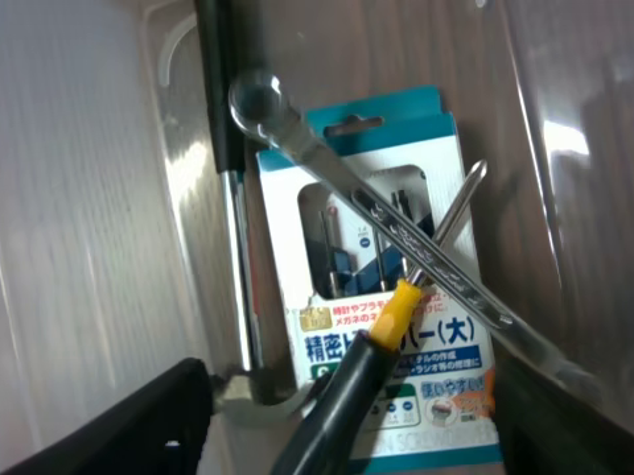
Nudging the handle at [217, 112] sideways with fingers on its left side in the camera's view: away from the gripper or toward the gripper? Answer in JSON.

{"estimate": "toward the gripper"}

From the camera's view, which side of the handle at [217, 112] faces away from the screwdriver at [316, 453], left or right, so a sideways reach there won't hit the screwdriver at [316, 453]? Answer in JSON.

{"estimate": "left"}

